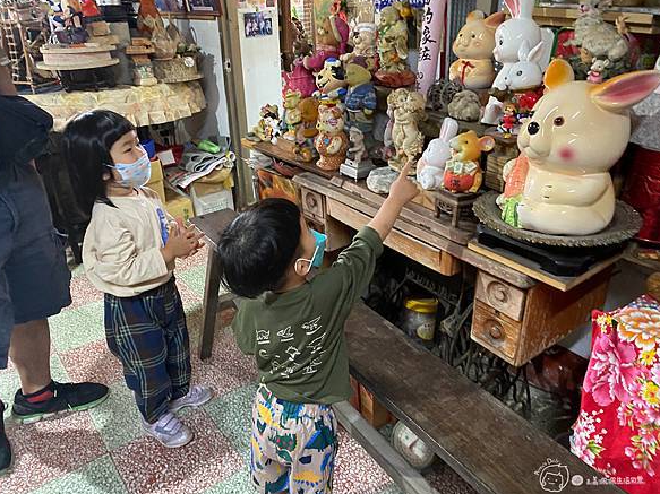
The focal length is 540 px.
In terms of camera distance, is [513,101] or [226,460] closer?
[513,101]

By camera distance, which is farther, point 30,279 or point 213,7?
point 213,7

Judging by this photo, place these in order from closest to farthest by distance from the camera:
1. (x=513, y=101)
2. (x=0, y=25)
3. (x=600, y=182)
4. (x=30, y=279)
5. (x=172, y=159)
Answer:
(x=600, y=182)
(x=513, y=101)
(x=30, y=279)
(x=0, y=25)
(x=172, y=159)

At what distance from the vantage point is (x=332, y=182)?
5.94 ft

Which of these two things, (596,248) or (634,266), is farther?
(634,266)

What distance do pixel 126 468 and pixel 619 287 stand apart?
171 cm

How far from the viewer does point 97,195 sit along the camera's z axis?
5.04 feet

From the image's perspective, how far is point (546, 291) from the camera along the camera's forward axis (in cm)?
131

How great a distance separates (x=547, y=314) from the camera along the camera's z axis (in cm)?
136

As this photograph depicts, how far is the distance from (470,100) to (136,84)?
91.3 inches

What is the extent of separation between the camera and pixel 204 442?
1882 millimetres

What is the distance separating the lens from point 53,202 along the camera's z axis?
2.98 meters

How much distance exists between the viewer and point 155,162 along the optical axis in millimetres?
3310

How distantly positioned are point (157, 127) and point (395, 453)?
2.94 metres

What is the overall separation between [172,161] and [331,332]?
106 inches

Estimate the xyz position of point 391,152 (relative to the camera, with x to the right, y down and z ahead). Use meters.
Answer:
(0.20, -0.31, 1.77)

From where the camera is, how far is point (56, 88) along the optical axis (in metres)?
3.06

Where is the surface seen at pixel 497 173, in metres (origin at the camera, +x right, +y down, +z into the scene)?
(0.46, -0.20, 1.46)

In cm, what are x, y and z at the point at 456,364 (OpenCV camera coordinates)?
(44, 41, 187)

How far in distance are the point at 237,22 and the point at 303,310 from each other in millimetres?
2712

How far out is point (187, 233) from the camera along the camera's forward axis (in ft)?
5.40

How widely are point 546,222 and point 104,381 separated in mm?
1827

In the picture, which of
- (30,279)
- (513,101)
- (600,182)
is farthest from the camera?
(30,279)
